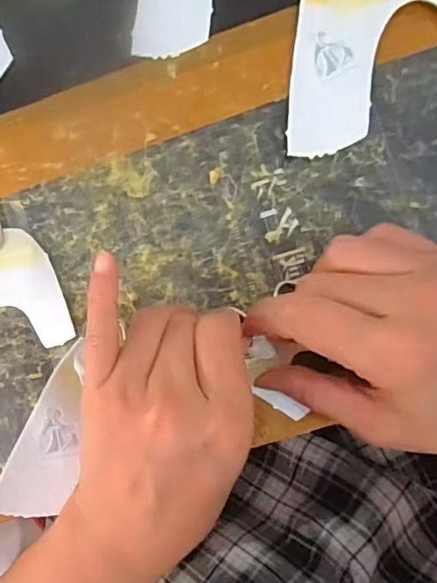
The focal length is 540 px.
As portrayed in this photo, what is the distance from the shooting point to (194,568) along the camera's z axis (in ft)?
1.13

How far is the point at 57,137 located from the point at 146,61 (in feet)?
0.20

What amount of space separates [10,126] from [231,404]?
0.636ft

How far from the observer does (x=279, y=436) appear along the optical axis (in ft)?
0.94

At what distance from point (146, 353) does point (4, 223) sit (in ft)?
0.39

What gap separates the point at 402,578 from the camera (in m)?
0.35

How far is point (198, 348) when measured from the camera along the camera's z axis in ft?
0.75

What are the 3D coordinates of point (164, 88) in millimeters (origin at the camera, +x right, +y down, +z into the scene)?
(-32, -102, 302)

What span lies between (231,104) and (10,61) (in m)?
0.12

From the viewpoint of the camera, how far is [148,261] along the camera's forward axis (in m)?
0.29

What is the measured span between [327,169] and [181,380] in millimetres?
144

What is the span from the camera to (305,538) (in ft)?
1.14

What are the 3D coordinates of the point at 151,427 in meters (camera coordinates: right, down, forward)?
(-0.027, 0.054, 0.205)

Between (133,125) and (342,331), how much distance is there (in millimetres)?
156

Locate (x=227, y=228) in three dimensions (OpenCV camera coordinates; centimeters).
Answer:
(0.2, -3.0, 29.6)

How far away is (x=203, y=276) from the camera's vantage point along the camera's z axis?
29.2cm

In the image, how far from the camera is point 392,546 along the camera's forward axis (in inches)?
14.04

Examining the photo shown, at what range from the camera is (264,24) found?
310mm
